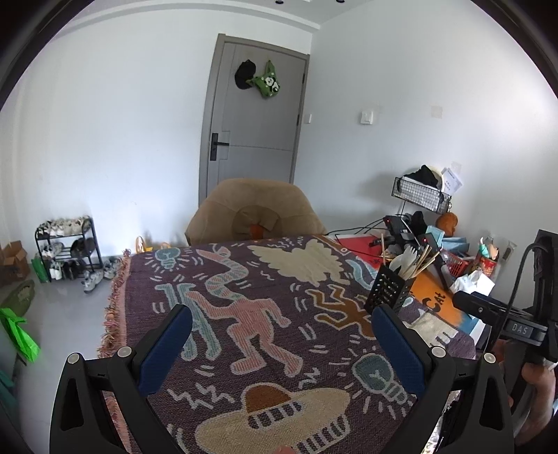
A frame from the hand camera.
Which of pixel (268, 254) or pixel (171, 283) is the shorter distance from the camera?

pixel (171, 283)

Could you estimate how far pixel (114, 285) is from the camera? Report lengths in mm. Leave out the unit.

385

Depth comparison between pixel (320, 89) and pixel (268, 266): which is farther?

pixel (320, 89)

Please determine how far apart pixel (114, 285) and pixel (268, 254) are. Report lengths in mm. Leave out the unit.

440

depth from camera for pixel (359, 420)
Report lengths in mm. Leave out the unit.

217

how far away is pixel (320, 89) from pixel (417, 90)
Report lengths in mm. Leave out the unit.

947

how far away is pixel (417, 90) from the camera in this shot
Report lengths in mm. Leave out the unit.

737

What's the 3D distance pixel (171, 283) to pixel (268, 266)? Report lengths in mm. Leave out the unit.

259

